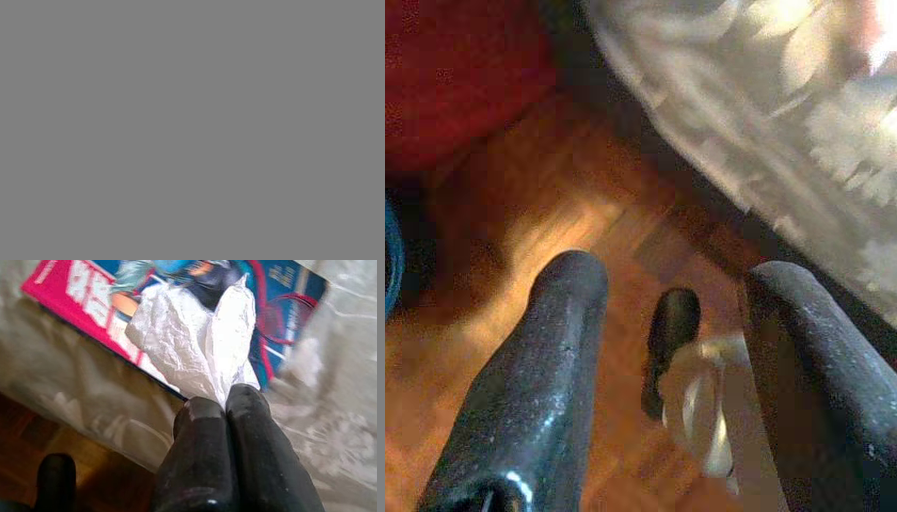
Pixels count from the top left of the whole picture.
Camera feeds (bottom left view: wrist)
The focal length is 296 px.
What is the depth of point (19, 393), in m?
0.266
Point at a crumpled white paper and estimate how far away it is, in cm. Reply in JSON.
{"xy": [192, 336], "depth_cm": 10.1}
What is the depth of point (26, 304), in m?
0.227
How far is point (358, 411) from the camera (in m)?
0.253
